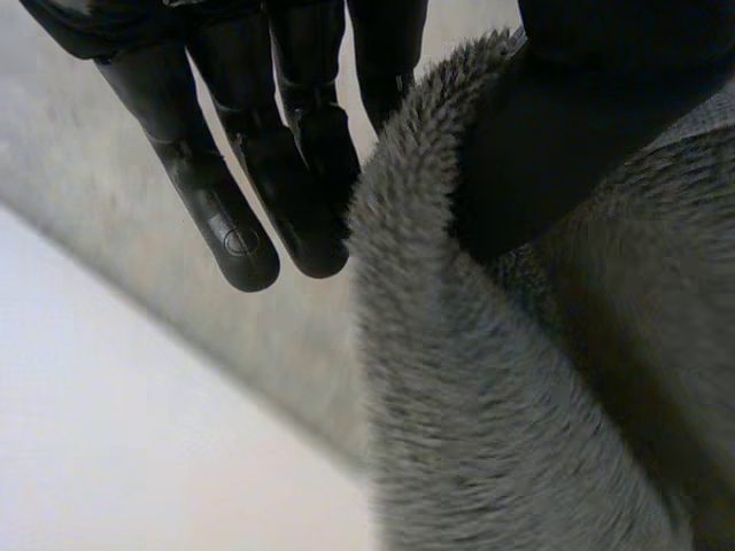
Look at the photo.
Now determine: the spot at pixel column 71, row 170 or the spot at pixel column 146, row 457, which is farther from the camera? spot at pixel column 71, row 170
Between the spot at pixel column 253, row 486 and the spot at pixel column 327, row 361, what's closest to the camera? spot at pixel column 253, row 486
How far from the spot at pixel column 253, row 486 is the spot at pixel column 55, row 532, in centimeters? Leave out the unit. 20.3
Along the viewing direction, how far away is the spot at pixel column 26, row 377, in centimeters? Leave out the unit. 47.3
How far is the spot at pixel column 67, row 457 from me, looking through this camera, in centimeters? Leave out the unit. 47.4
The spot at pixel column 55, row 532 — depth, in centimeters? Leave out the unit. 46.5
